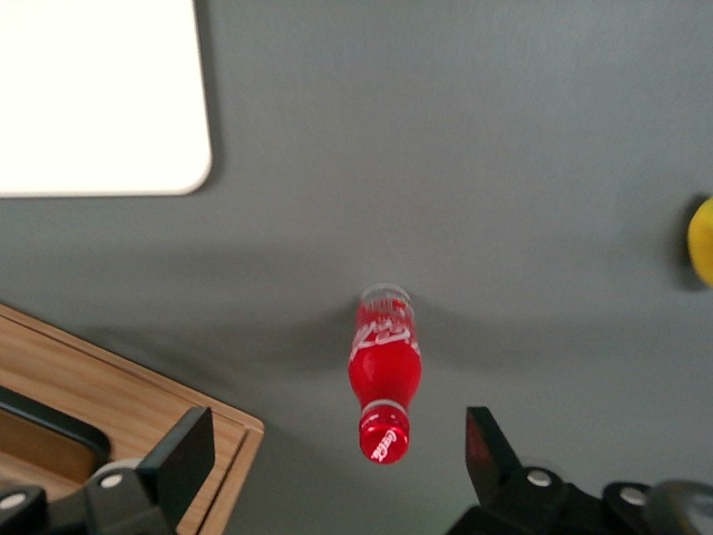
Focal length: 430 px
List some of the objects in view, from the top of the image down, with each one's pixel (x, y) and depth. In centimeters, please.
- white board: [98, 97]; 35.3 cm
- red coca-cola bottle: [384, 361]; 28.2 cm
- wooden box: [135, 406]; 37.3 cm

